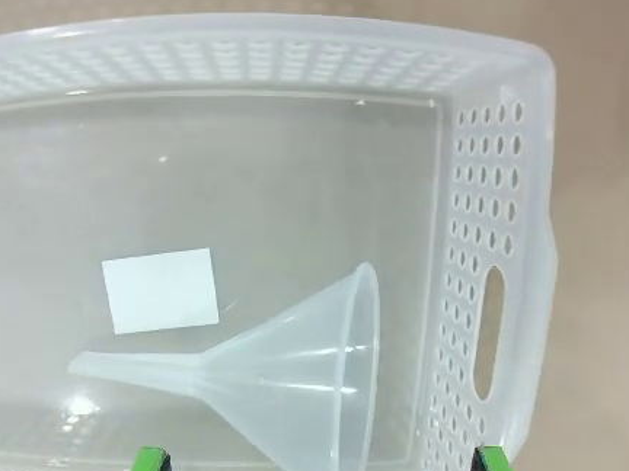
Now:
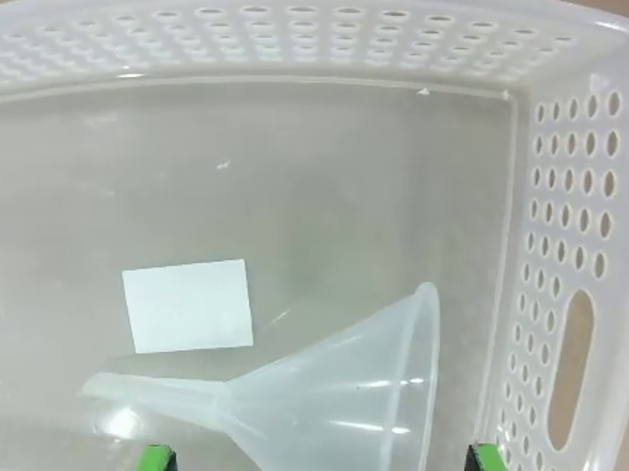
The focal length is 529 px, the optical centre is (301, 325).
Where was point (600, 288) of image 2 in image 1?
[509, 264]
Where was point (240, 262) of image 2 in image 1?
[206, 251]
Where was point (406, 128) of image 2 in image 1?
[347, 133]
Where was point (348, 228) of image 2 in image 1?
[298, 220]
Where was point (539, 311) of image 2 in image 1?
[462, 286]
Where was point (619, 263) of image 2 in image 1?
[523, 242]
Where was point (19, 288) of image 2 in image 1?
[7, 280]
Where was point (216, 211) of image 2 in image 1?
[184, 207]
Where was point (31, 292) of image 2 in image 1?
[18, 284]
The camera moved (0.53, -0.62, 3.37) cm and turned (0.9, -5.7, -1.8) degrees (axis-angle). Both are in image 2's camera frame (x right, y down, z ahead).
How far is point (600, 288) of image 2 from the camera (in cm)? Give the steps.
Same point in image 1: (509, 264)
Lens distortion: too large to triangulate
Estimated depth: about 13.9 cm
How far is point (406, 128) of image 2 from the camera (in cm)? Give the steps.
Same point in image 1: (347, 133)
Lens distortion: too large to triangulate
Estimated depth: about 18.8 cm
